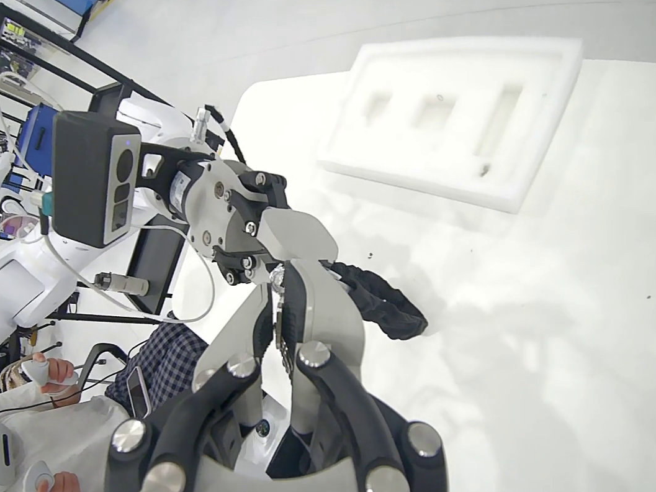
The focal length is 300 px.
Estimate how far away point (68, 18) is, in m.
3.727
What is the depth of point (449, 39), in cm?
38.4
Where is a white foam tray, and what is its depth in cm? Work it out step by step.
Location: (455, 117)
Opposite edges: (430, 193), (466, 37)
Size in pixels = √((466 - 430)² + (193 - 37)²) = 160 px
Physical size ≈ 21.5 cm
Depth = focal length · physical size / size in pixels = 300 · 21.5 / 160 = 40.3 cm
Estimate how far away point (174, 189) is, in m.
0.247
